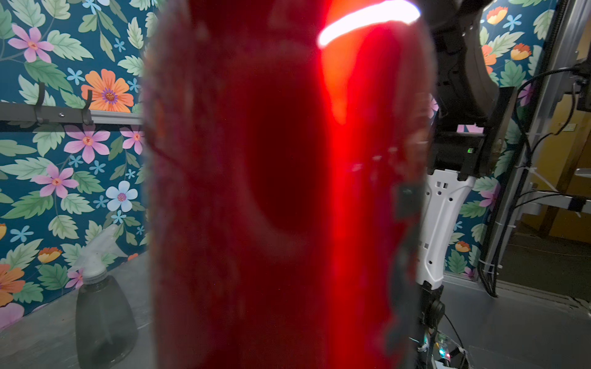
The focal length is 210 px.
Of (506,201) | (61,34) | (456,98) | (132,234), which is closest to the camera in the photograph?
(456,98)

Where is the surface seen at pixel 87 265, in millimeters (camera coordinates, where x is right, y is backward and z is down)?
(-316, -328, 120)

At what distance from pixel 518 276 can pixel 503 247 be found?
201 mm

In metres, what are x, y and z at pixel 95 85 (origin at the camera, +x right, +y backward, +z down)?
(-0.456, -0.493, -0.225)

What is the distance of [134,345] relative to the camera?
0.393 meters

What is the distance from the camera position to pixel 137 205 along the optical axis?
659 millimetres

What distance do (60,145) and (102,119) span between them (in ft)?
0.331

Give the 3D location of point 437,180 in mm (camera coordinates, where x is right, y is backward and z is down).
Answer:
(254, -344, -9)

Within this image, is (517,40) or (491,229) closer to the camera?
(517,40)

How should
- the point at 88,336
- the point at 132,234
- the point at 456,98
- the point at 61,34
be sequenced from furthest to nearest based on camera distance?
the point at 132,234, the point at 61,34, the point at 88,336, the point at 456,98

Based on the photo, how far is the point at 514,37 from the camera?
1.561 ft

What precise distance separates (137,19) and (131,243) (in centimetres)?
60.7

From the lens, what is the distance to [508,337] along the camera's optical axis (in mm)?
483

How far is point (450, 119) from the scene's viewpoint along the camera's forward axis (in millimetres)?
304

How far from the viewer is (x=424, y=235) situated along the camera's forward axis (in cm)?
35.7

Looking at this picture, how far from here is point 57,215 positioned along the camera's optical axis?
48.6 centimetres

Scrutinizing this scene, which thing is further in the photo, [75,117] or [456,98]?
[75,117]

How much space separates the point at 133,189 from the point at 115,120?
0.663 feet

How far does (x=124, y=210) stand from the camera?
24.66 inches

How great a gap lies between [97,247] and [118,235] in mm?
342

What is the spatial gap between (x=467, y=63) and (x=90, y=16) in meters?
0.712

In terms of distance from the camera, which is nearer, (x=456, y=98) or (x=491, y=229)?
(x=456, y=98)

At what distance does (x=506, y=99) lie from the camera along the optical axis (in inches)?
11.93
